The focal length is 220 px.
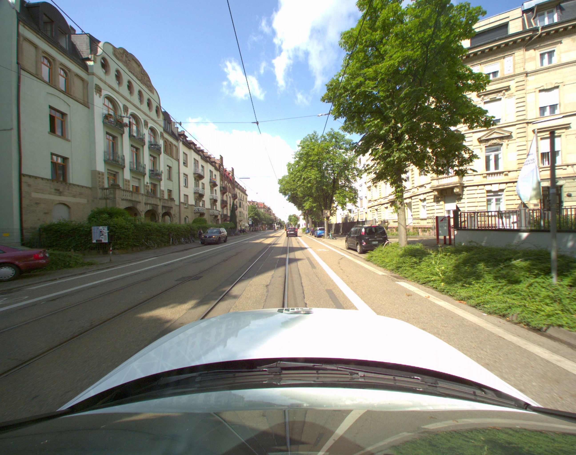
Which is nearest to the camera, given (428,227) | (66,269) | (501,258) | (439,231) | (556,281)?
(556,281)

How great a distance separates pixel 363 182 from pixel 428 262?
38279 mm

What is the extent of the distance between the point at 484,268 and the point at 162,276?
8.93 m

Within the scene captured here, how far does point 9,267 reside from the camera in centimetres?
751

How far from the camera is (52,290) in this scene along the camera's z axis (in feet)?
19.8

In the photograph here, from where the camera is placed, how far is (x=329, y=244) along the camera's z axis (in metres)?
20.0

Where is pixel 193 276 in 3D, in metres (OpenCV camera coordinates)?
(-3.32, 1.65, 7.26)

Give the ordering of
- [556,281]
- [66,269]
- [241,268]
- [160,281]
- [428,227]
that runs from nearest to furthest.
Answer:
[556,281] → [160,281] → [241,268] → [66,269] → [428,227]

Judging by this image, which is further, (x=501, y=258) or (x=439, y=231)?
(x=439, y=231)

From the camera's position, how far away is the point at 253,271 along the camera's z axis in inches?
297

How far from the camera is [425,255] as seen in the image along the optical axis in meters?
6.89

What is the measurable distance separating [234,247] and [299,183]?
1130cm

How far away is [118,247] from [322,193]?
20132 mm

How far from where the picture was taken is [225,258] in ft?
36.7

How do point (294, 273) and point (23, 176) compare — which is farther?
point (23, 176)

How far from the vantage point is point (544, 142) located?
366 centimetres

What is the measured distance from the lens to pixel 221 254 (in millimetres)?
13134

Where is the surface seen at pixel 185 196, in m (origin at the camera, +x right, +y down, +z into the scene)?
(-18.17, -4.95, 36.65)

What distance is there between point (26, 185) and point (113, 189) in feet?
16.7

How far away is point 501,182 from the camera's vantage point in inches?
714

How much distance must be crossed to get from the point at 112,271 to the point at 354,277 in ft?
31.7

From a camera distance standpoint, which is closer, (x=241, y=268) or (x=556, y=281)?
(x=556, y=281)

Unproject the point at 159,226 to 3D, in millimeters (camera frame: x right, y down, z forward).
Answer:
(-11506, 68, 18738)
